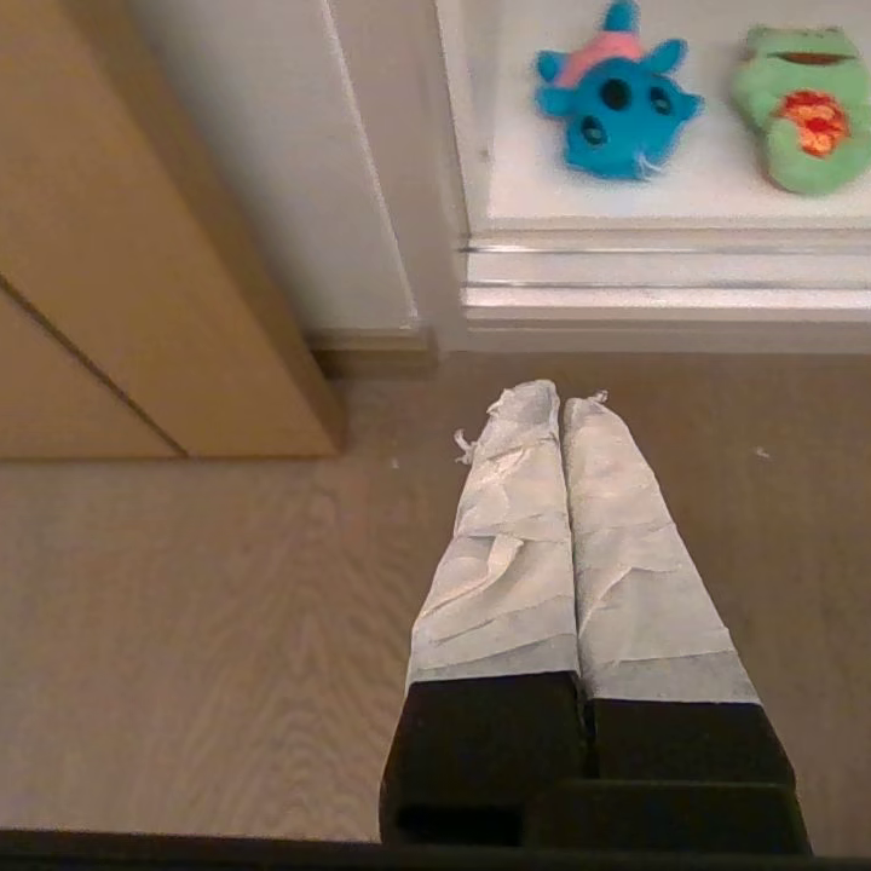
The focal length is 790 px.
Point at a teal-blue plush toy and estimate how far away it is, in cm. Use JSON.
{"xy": [613, 94], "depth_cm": 79.1}
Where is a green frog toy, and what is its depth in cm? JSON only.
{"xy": [801, 80], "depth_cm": 76.9}
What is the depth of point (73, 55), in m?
0.363
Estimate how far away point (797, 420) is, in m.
0.801
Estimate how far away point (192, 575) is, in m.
0.788
